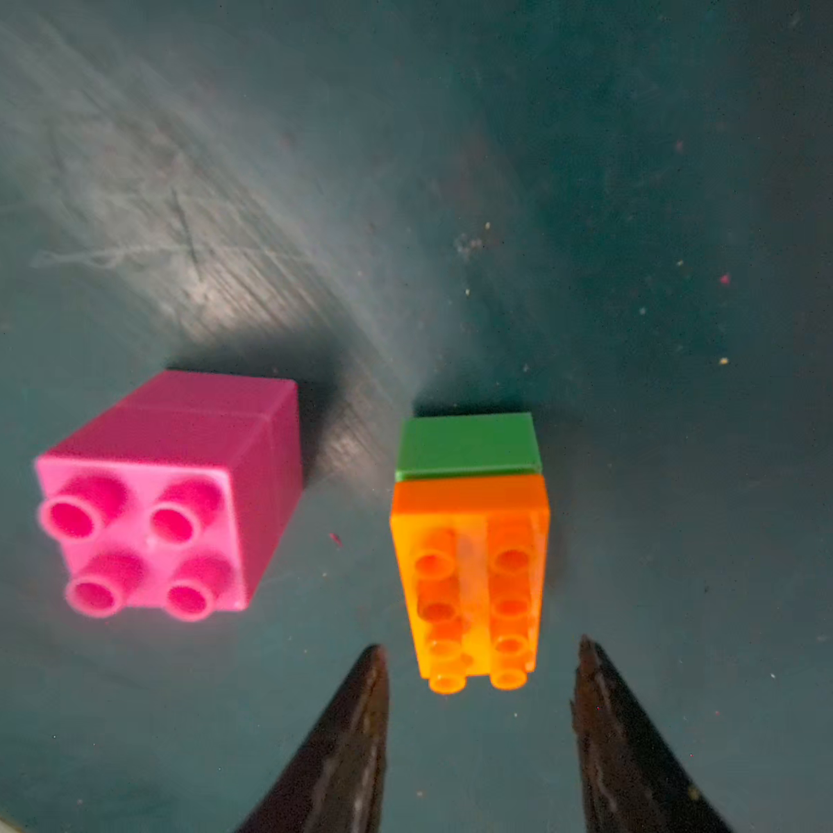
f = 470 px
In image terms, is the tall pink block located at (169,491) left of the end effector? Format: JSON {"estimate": true}
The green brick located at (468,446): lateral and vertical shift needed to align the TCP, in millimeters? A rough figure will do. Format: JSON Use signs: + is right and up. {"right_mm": 1, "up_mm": 31}
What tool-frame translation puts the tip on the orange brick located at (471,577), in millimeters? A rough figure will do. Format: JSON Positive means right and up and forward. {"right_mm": 1, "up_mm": 11, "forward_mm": 15}
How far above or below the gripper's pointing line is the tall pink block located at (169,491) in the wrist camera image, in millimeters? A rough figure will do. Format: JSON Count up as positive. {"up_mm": 39}
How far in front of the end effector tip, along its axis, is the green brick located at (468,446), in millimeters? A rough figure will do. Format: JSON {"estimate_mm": 33}
